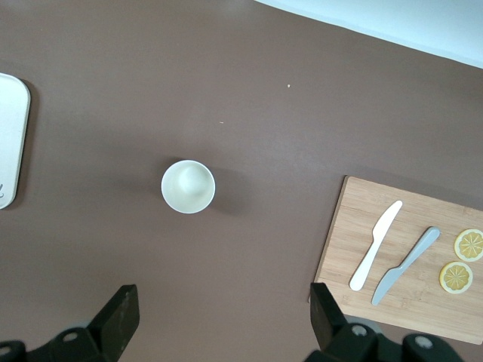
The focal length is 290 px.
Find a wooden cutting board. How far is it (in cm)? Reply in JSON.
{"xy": [416, 303], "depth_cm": 51.6}
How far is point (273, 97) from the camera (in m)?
0.484
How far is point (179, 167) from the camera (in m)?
0.445
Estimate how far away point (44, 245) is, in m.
0.497
